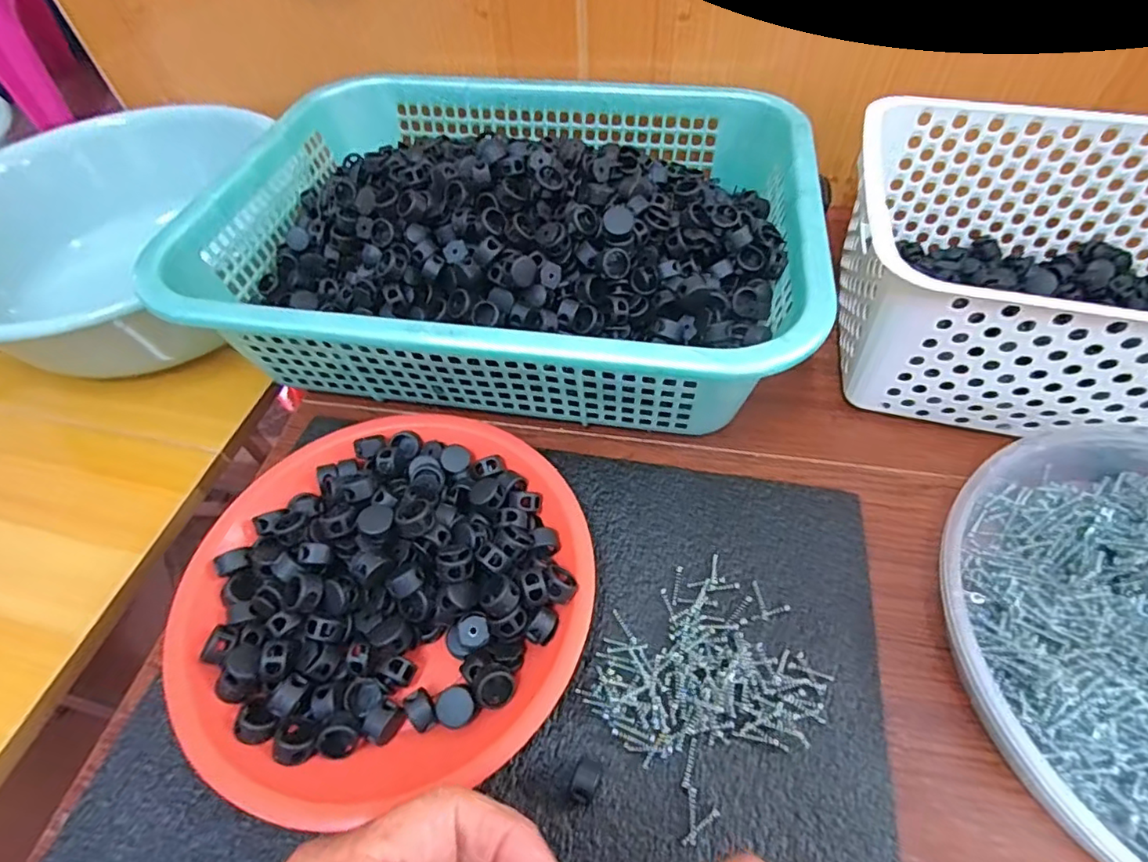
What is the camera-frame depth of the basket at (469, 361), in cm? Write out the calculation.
Edges: (142, 252), (835, 283)
True span parallel to the image plane ≈ 48.5 cm
Apparent span = sqrt((835 - 142)^2 + (283 - 252)^2) = 694 px
Focal length ≈ 570 px
Distance = focal length * true span / apparent span = 570 * 48.5 / 694 = 39.8 cm
